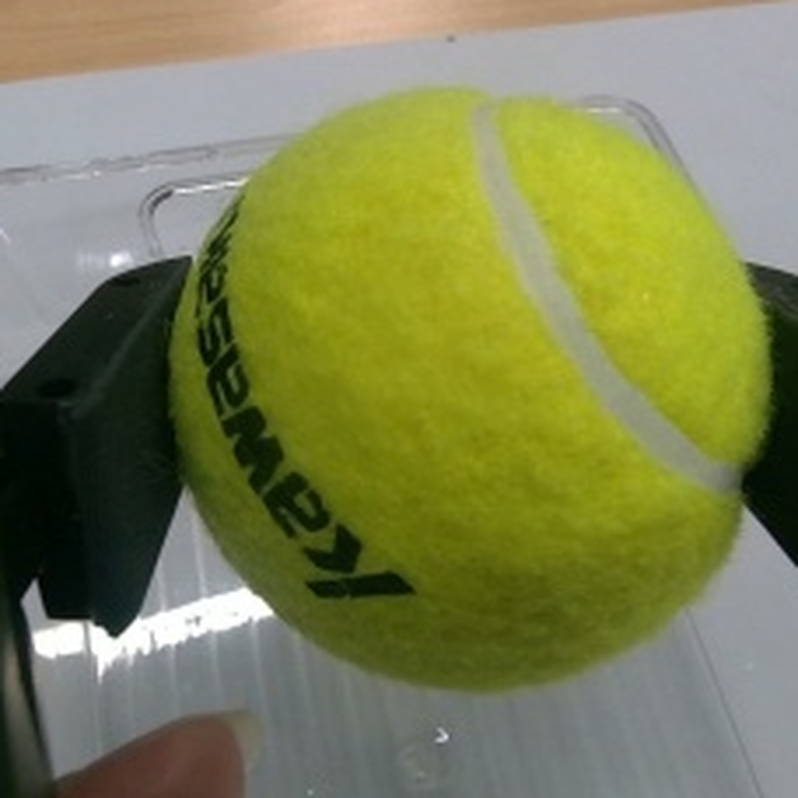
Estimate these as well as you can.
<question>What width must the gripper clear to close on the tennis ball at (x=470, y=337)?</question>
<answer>6.7 cm</answer>
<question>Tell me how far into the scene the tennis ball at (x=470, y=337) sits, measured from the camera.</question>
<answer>7.0 cm</answer>
